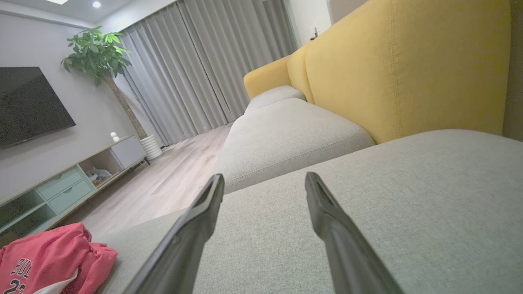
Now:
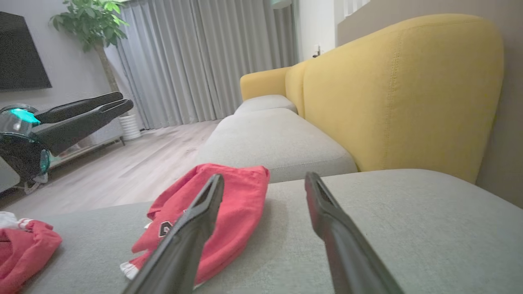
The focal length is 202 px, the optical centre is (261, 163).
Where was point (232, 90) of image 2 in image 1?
[238, 91]
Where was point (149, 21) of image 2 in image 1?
[147, 43]
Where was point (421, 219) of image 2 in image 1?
[440, 178]
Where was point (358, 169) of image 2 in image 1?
[375, 141]
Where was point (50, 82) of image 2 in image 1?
[73, 120]
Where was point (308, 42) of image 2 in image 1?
[304, 26]
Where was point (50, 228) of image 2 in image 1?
[105, 245]
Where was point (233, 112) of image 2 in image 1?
[243, 113]
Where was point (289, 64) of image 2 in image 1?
[289, 53]
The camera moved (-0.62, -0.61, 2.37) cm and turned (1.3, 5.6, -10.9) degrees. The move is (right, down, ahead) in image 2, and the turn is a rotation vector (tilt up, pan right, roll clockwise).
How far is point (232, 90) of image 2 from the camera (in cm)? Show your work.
Same point in image 1: (238, 91)
Lens distortion: small
Corrected for the turn = (238, 91) rotated by (-1.3, -5.6, 10.9) degrees = (232, 90)
Parallax in x = 232 − 232 = 0 px, too small to triangulate
Depth by eye ≈ 349.2 cm
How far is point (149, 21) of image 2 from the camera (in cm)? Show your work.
Same point in image 1: (147, 43)
Lens distortion: small
Corrected for the turn = (147, 43) rotated by (-1.3, -5.6, 10.9) degrees = (148, 21)
Parallax in x = 148 − 149 = -1 px, too small to triangulate
Depth by eye ≈ 309.9 cm
